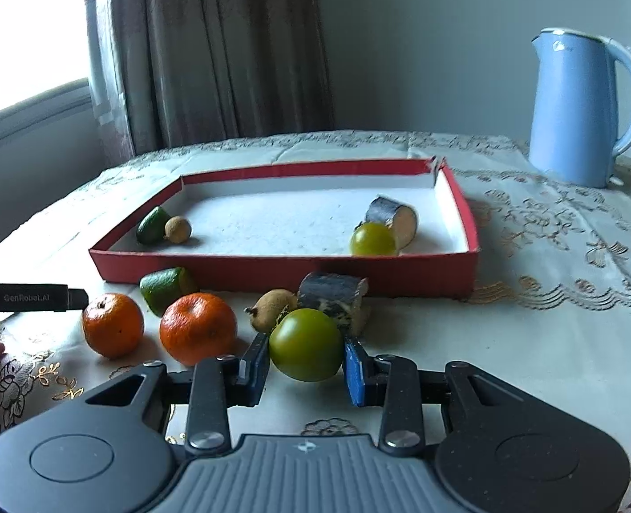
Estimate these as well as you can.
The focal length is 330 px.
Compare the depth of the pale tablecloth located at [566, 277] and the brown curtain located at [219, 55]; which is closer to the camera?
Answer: The pale tablecloth.
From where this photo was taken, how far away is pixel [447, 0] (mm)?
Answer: 819 mm.
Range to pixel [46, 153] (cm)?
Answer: 71 cm.
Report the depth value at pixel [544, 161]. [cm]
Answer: 39 cm.
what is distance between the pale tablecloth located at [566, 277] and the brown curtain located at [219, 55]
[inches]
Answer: 41 in.
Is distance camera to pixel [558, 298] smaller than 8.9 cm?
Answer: No.
